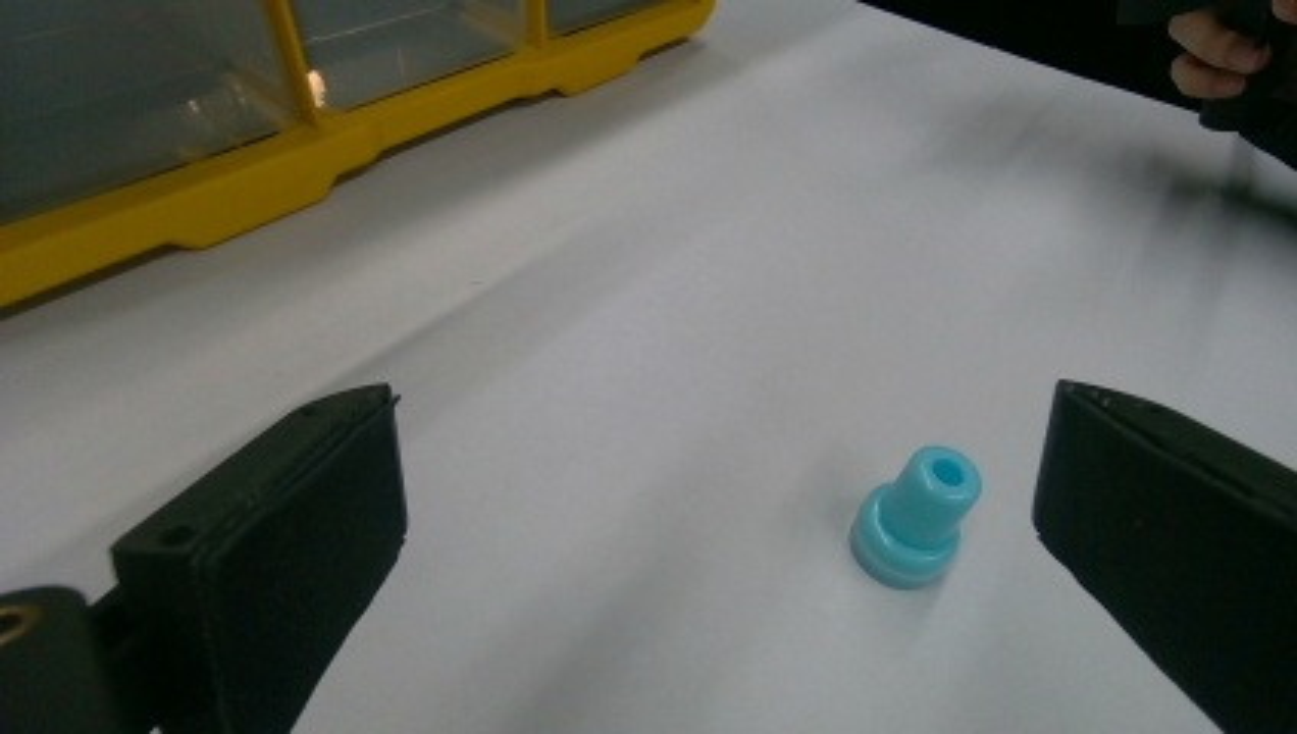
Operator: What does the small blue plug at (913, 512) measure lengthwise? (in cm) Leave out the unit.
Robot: 4.0
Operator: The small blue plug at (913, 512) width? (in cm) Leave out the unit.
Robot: 2.5
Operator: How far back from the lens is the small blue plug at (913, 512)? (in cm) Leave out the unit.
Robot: 16.2
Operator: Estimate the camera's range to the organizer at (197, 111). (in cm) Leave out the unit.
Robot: 22.7
